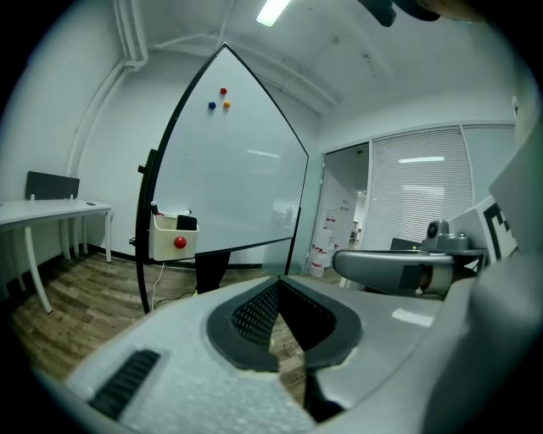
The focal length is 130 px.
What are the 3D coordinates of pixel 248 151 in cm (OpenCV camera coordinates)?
(-12.6, -29.9, 56.2)

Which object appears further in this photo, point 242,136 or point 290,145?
point 290,145

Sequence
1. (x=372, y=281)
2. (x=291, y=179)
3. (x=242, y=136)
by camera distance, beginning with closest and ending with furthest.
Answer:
(x=372, y=281) → (x=242, y=136) → (x=291, y=179)

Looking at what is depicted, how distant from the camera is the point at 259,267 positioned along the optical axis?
6.924 feet

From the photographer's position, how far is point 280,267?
187.1 centimetres

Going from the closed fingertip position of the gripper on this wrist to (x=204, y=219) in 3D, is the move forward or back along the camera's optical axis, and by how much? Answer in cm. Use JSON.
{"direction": "forward", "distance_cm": 32.6}

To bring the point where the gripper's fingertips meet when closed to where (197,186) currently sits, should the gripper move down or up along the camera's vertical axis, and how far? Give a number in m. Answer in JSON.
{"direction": "up", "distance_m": 0.150}

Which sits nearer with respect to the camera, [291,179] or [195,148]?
[195,148]

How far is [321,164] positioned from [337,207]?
0.994 metres

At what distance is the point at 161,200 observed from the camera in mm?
302

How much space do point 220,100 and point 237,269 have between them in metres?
2.087

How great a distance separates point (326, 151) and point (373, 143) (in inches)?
36.34

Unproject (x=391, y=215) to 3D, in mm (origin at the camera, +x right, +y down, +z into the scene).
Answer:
(1424, 14, 1251)

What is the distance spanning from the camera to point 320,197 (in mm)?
2335

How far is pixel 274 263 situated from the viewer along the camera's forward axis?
1890 mm

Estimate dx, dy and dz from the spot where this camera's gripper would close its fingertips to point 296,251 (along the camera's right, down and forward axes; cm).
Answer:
(36.4, 58.0, 203.0)

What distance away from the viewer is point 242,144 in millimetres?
522

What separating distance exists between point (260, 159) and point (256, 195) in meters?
0.194

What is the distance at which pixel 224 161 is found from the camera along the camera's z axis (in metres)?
0.465

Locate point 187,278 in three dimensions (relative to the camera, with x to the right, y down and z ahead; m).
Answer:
(-1.116, 0.823, 1.364)

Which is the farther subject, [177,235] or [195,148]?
[195,148]

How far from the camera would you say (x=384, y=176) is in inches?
53.08

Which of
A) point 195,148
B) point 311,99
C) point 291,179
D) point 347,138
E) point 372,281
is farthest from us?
point 311,99

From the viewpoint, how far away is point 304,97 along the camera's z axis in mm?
2053

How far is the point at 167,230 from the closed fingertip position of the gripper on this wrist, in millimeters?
299

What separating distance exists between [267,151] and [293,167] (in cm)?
37.7

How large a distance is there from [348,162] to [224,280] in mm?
3378
